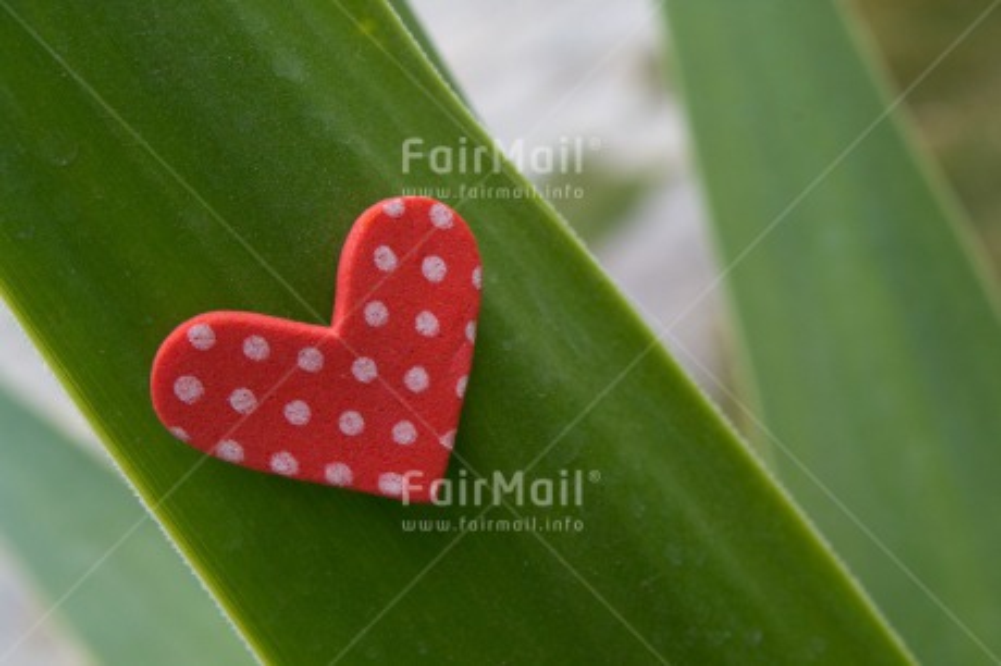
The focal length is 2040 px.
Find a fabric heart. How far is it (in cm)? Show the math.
Location: (342, 368)
Endpoints: (190, 442), (477, 286)
Size in the image = √((477 − 190)² + (442 − 286)²) = 327 px
True size ≈ 2.7 cm
Depth = focal length × true size ÷ size in the image = 2040 × 2.7 ÷ 327 = 16.8 cm
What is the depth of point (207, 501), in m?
0.162
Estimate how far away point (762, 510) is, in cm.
17.4
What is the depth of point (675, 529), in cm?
17.0
